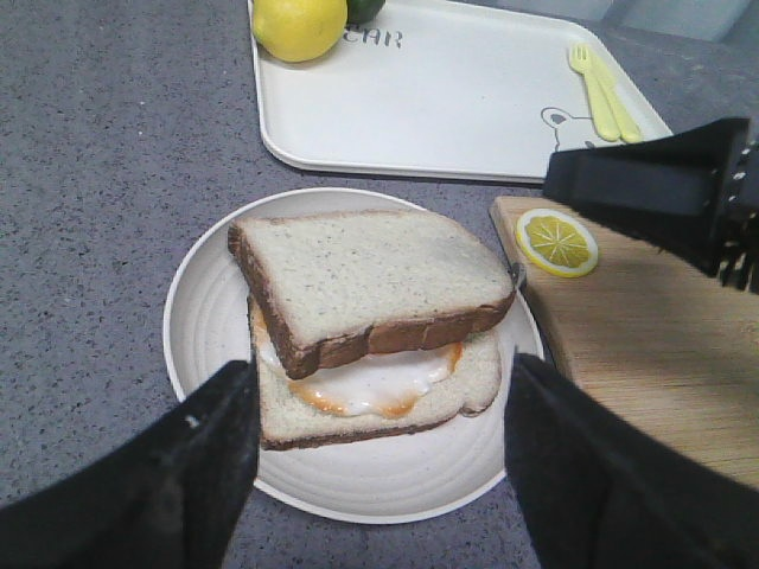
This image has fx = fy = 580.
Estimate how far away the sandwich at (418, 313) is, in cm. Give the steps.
Real size ~ 13.5 cm
Endpoints: (251, 335), (511, 302)
Size in the image = sqrt((511 - 251)**2 + (335 - 302)**2) = 262 px
Depth = focal length * real size / size in the image = 580 * 13.5 / 262 = 29.9 cm
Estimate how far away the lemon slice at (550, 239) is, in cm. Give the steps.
Real size ~ 5.8 cm
Endpoints: (517, 223), (597, 263)
Size in the image = sqrt((597 - 517)**2 + (263 - 223)**2) = 89 px
Depth = focal length * real size / size in the image = 580 * 5.8 / 89 = 37.8 cm
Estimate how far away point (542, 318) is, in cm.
35.6
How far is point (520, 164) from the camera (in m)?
0.469
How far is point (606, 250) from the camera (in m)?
0.405
